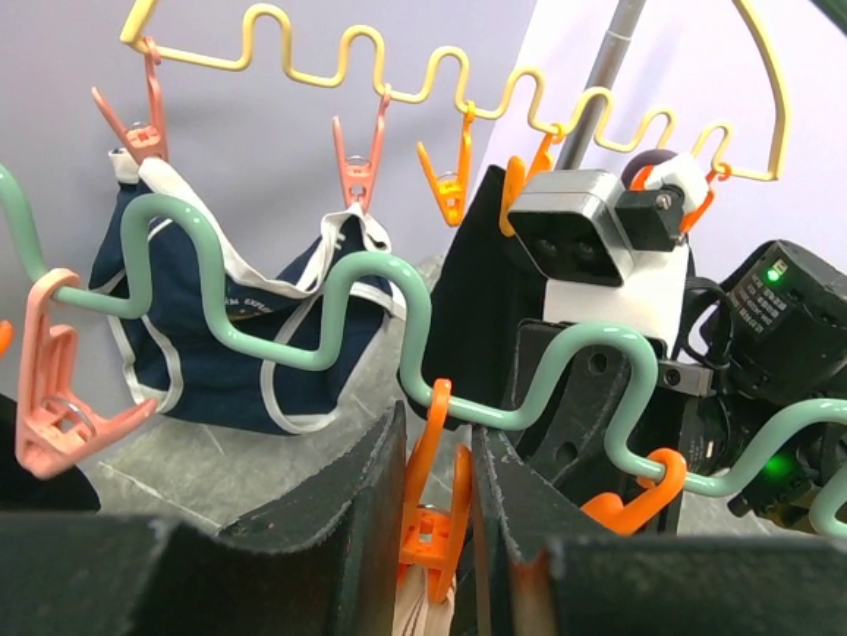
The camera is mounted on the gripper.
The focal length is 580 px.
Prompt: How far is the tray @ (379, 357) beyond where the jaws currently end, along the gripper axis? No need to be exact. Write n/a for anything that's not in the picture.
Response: n/a

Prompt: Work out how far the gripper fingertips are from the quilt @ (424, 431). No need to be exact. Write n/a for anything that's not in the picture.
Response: n/a

Prompt: Can you see a navy brief?
Response: yes

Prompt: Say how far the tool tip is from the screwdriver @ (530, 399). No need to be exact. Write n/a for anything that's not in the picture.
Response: n/a

